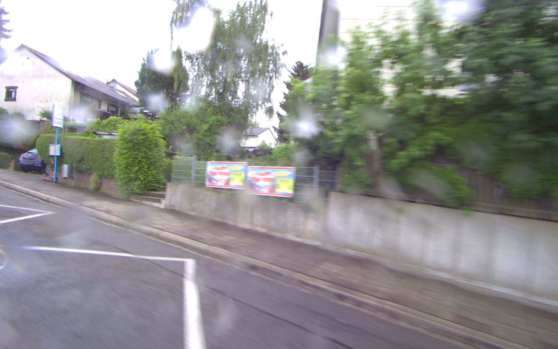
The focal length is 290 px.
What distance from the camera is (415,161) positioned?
5.37 meters

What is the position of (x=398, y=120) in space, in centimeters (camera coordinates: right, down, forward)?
(211, -106, 511)

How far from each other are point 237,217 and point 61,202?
5.44m

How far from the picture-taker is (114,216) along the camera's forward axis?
7311 mm

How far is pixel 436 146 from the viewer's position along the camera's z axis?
5084mm

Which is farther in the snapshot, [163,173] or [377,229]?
[163,173]

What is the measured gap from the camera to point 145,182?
10282 millimetres

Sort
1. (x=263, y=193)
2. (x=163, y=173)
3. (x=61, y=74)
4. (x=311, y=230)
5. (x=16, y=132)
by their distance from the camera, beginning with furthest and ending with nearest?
(x=61, y=74) > (x=16, y=132) > (x=163, y=173) > (x=263, y=193) > (x=311, y=230)

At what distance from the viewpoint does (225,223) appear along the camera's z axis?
781 centimetres

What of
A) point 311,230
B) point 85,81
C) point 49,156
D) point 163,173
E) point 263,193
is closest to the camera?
point 311,230

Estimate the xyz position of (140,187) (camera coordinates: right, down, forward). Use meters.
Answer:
(-5.00, 0.17, 10.24)

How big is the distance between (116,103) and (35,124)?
8186 millimetres

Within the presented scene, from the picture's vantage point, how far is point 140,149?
10129mm

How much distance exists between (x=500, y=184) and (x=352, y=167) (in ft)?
8.11

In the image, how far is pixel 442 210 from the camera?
5.14 metres

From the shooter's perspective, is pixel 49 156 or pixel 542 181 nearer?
pixel 542 181

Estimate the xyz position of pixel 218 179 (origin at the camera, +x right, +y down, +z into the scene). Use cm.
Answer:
(-175, -8, 809)

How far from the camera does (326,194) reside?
252 inches

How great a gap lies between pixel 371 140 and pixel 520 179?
2.77 meters

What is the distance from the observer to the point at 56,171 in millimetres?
12496

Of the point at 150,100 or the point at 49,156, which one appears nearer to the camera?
the point at 49,156

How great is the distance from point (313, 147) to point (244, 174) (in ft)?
6.92

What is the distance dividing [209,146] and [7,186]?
26.5 ft
